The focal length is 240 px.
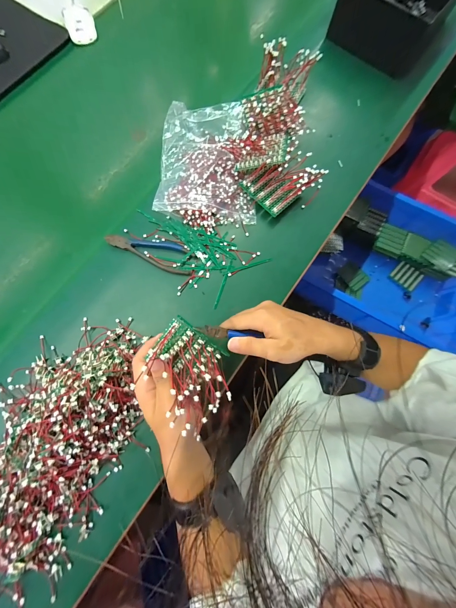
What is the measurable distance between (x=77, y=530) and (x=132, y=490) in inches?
3.13

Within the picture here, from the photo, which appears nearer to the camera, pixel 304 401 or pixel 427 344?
pixel 304 401

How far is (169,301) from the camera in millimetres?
387

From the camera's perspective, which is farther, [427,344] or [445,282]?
[445,282]

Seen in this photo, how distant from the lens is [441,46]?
0.531m

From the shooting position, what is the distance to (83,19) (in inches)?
20.91

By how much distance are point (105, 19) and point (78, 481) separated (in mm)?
905

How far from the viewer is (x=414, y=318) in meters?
0.783

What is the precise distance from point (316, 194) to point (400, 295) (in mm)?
576

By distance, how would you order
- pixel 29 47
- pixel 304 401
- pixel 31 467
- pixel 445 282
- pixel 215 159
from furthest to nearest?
pixel 445 282, pixel 29 47, pixel 304 401, pixel 215 159, pixel 31 467

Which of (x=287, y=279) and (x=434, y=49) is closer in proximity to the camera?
(x=287, y=279)

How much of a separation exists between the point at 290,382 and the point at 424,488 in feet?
0.949

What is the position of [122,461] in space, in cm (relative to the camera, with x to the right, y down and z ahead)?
(-14.8, 22.1, 33.9)

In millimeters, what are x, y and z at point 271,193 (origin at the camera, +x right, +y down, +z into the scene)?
(75, -188, 413)

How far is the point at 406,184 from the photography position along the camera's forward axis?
1.172 m

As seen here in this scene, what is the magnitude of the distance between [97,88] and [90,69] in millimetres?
33

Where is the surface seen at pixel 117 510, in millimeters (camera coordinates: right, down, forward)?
(-151, 282, 330)

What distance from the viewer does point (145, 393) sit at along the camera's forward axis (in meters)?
0.275

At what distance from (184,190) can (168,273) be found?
0.148 meters

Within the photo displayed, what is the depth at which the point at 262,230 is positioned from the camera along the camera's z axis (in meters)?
0.423

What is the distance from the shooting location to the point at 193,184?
41.2 centimetres

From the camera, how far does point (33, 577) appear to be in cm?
30.4

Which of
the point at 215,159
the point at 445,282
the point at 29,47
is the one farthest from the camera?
the point at 445,282
